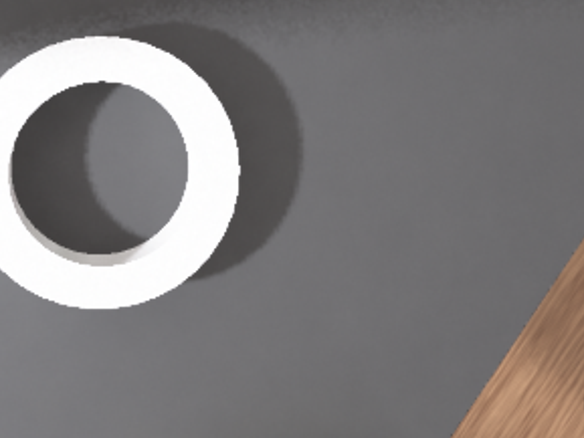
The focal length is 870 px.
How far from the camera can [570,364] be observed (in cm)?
144.4

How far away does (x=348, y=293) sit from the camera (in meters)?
0.410

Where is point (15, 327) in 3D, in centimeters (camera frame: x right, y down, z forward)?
(-12.0, 4.7, 37.2)

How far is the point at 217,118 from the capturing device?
35.6 cm

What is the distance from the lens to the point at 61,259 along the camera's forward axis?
1.143ft

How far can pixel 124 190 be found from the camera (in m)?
0.374

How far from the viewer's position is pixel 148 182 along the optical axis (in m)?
0.377

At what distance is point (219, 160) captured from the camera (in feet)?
1.177

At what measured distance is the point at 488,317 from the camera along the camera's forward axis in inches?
17.01

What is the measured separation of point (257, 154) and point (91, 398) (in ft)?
0.431

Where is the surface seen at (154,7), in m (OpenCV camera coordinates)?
(-0.059, -0.091, 0.365)

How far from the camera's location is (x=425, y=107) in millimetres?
405

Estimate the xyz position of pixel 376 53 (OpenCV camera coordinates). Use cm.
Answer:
(3.9, -7.6, 39.5)
